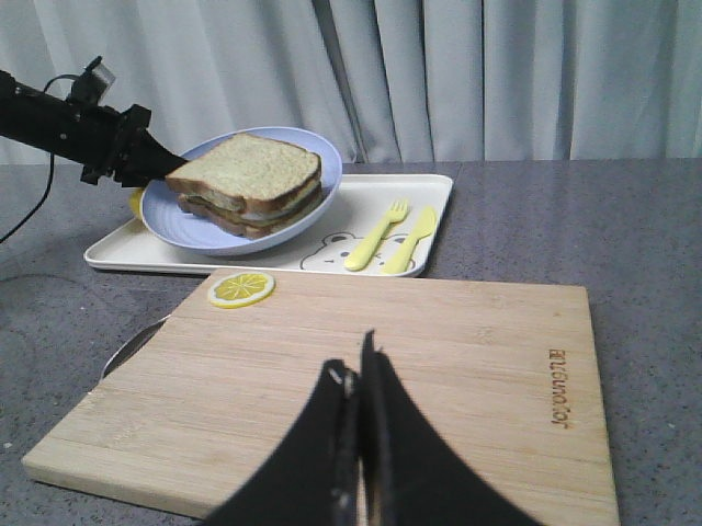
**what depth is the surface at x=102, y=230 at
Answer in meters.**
0.689 m.

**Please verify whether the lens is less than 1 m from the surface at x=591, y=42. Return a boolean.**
True

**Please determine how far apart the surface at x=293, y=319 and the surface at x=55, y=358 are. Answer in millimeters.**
202 mm.

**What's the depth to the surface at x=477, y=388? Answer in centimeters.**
33.4 cm.

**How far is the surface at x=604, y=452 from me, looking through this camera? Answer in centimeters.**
28.2 cm.

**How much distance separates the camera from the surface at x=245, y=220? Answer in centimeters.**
54.7 cm.

